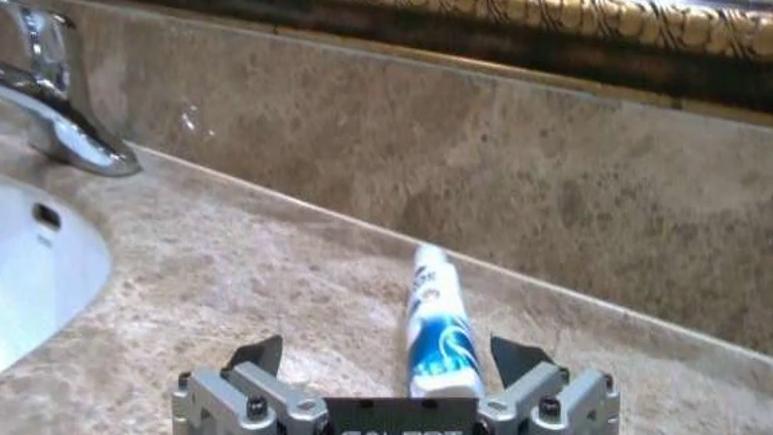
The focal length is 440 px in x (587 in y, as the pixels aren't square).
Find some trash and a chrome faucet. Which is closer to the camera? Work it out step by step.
Trash: at (439, 326), depth ≈ 22.9 cm
Chrome faucet: at (26, 98), depth ≈ 42.1 cm
Depths: 22.9 < 42.1
Closer: trash
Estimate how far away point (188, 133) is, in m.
0.497
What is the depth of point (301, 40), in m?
0.423
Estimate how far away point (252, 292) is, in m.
0.311
